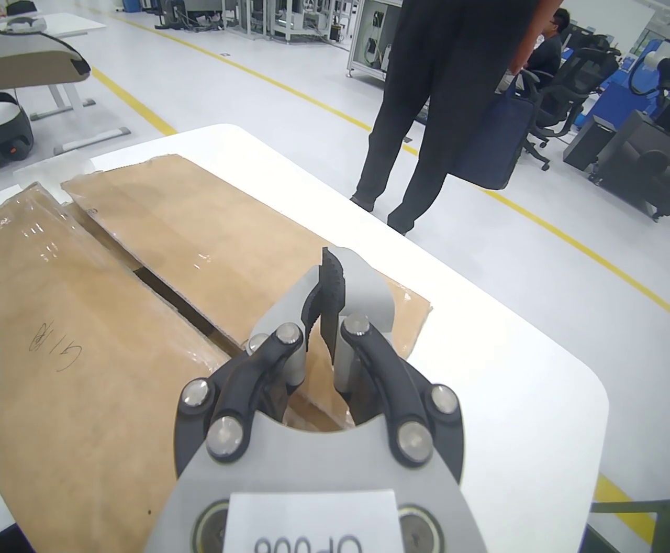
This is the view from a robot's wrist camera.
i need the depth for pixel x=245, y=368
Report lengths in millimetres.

74 millimetres

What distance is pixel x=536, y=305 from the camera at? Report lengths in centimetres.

120.1 centimetres

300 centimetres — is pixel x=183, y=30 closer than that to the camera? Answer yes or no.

no

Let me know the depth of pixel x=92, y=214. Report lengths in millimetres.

195 millimetres

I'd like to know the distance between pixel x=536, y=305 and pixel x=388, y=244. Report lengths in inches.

48.3 inches

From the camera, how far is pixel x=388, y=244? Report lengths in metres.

0.463 metres

